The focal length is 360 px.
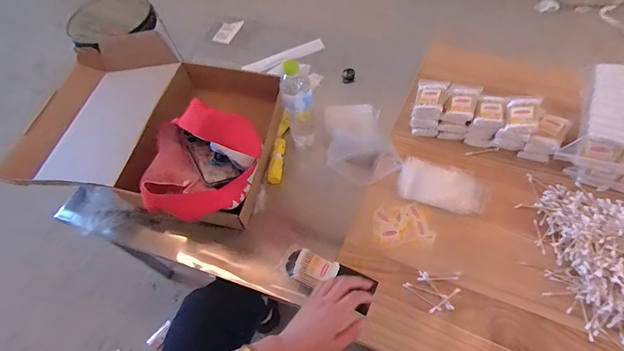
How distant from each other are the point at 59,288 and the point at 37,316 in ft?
0.455

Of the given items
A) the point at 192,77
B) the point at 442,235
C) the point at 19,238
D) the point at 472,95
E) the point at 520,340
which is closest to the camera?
the point at 520,340

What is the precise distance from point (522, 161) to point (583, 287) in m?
0.275

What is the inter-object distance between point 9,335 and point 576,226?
1787 millimetres

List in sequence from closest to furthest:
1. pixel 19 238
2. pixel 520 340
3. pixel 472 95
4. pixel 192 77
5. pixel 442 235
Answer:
pixel 520 340, pixel 442 235, pixel 472 95, pixel 192 77, pixel 19 238

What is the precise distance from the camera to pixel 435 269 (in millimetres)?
630

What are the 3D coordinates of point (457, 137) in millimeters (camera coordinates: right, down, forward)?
(327, -83, 772)

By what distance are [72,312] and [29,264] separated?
0.221 m

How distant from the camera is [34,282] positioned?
1.335m

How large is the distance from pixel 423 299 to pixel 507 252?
18.3 cm

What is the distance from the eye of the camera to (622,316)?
1.718ft

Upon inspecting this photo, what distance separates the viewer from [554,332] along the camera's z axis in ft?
1.823

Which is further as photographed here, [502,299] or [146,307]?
[146,307]

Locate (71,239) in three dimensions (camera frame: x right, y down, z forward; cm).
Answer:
(-82.2, 22.2, 130.2)

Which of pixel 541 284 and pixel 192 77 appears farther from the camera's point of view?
pixel 192 77

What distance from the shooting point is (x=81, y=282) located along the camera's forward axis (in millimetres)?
1350

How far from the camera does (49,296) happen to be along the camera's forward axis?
134.3 centimetres

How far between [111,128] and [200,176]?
0.720 m

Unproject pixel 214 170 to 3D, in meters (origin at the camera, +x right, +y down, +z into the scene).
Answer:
(-0.194, -0.010, 0.743)

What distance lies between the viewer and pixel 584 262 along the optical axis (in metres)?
0.555

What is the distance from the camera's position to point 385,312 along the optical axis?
1.994 ft

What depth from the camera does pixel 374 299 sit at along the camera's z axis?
24.48 inches

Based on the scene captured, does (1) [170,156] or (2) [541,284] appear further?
(1) [170,156]
